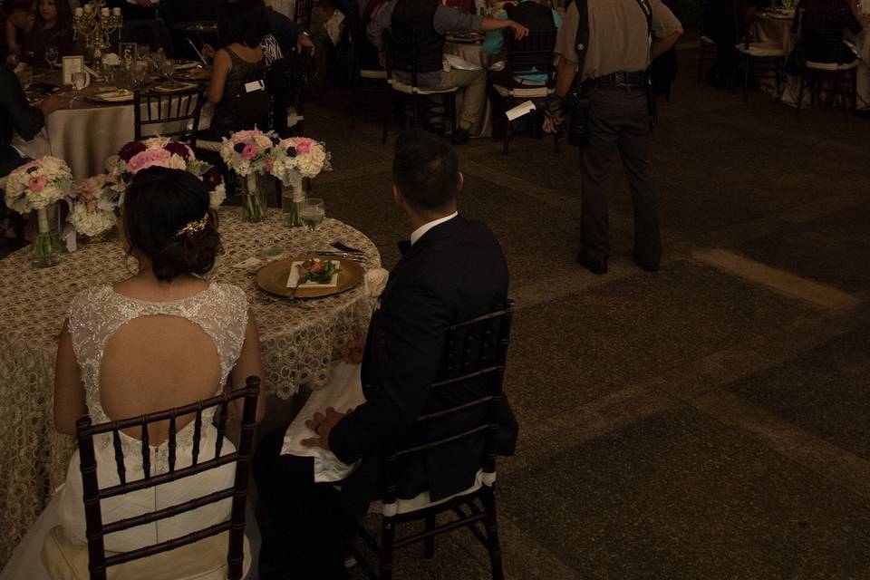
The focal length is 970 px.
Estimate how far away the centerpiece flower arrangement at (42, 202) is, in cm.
302.3
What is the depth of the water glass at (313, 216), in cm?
337.7
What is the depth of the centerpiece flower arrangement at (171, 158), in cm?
313.7
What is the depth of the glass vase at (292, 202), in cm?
339.5
